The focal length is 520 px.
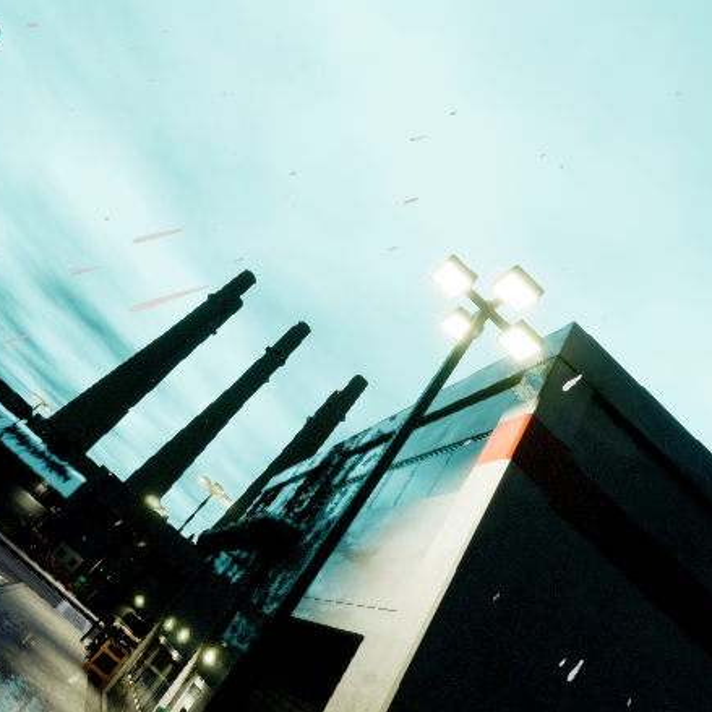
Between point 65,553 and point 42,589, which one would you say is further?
point 65,553

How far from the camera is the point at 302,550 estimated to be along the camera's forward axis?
15.4 m

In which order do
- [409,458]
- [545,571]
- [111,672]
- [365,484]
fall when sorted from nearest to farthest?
[365,484]
[545,571]
[409,458]
[111,672]

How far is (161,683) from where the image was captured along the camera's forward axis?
712 inches

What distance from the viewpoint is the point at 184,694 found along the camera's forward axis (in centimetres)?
1478

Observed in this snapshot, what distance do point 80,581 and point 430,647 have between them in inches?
2163

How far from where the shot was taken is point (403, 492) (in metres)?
12.5

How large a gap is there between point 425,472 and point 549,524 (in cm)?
383

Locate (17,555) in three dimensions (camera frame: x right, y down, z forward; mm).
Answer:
(-27556, 16041, 47223)

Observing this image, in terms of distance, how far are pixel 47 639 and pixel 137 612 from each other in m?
32.7

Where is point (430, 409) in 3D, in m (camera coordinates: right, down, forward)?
(2.09, 1.37, 14.08)

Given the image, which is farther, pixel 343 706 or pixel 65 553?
pixel 65 553

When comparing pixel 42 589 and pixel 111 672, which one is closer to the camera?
pixel 111 672

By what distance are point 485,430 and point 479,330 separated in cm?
238

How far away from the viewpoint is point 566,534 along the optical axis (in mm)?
8708

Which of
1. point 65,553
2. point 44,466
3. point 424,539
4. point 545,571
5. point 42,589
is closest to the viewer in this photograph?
point 545,571

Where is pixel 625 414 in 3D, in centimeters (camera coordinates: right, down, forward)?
(524, 109, 981)

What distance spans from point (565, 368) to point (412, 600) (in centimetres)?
486

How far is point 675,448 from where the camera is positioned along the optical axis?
10.1 m

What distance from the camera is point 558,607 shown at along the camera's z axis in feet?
27.0

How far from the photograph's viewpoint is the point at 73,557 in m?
59.5

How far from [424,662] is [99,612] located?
2141 inches

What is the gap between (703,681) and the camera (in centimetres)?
882
